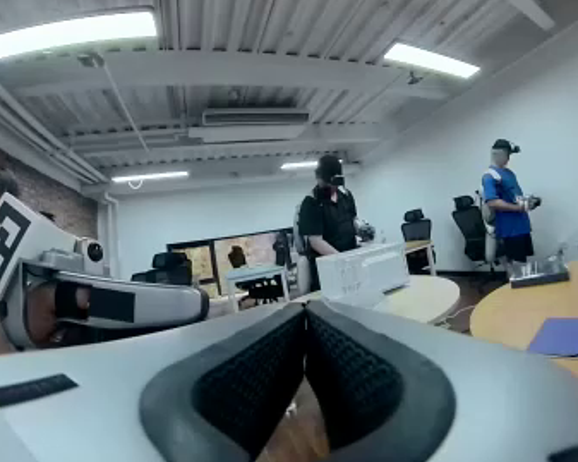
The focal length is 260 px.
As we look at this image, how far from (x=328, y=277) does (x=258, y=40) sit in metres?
2.135

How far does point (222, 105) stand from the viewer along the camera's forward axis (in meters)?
3.101

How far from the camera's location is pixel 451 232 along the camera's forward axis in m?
3.603

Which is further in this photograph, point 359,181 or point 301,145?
point 359,181

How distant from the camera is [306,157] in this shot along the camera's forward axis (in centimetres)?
524.9

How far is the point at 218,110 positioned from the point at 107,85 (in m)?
1.299

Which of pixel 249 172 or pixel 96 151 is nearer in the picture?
pixel 96 151

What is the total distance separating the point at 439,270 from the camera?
156.39 inches

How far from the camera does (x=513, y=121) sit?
2.272 m

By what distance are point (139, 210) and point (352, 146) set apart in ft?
14.958

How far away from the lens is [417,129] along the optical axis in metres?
3.714

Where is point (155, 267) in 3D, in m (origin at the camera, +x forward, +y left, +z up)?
(2.865, 1.527, -0.451)

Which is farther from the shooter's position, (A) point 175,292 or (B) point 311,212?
(B) point 311,212

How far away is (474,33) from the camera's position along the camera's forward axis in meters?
1.995

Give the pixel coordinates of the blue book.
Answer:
(558, 335)

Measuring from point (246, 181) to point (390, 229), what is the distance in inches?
118.66

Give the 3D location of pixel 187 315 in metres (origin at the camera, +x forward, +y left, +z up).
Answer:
(0.172, 0.068, -0.058)

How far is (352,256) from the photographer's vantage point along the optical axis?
1.373m
